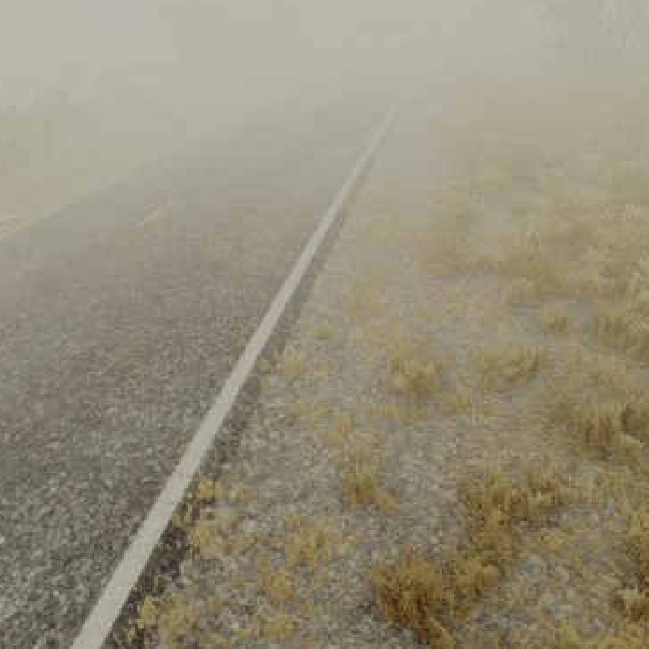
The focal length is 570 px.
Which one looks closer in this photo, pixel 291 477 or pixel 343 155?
pixel 291 477

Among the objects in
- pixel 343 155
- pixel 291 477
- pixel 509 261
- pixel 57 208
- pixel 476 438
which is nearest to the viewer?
pixel 291 477

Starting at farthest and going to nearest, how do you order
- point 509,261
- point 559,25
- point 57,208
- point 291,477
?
point 559,25, point 57,208, point 509,261, point 291,477

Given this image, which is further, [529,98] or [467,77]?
[467,77]

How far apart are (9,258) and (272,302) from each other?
19.2ft

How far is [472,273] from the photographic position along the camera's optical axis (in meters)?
7.78

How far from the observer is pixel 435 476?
178 inches

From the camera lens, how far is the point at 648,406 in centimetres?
477

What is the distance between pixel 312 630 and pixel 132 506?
5.22 ft

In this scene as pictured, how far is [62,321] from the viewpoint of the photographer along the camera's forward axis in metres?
6.89

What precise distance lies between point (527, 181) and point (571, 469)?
7821 millimetres

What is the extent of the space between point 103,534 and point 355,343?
337 cm

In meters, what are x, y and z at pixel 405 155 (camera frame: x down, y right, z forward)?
(-4.21, 1.86, 14.54)

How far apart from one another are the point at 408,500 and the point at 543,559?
0.89 m

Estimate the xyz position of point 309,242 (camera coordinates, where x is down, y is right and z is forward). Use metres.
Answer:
(-1.31, -0.31, 9.03)

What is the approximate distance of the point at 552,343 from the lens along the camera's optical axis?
6118mm

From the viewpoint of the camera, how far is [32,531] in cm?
386

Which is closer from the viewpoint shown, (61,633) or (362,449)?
(61,633)

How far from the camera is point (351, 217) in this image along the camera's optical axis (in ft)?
34.1

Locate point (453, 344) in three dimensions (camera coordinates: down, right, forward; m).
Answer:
(0.20, 1.27, 6.21)

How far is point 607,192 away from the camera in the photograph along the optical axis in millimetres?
9393
